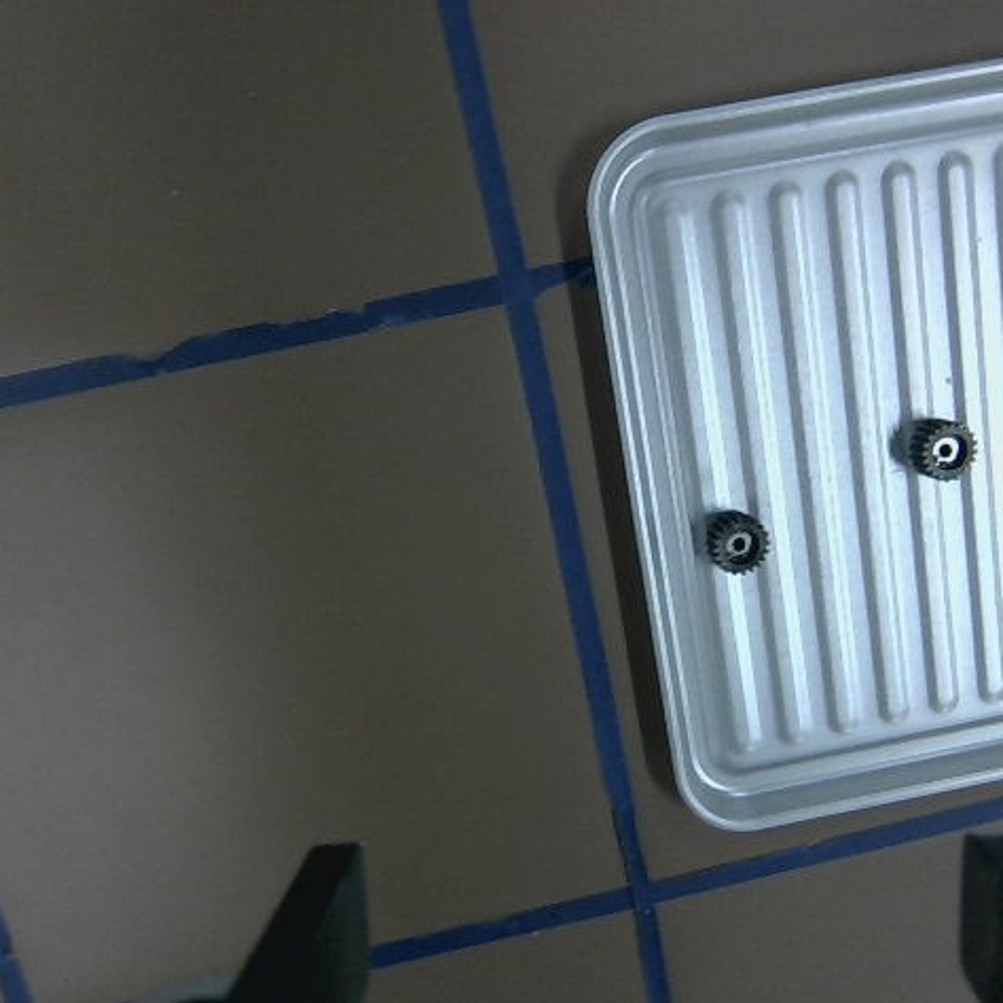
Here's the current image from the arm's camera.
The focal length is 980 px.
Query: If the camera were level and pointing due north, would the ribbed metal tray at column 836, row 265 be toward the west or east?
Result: east
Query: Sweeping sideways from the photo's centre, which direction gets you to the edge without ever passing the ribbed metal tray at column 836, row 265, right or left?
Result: left
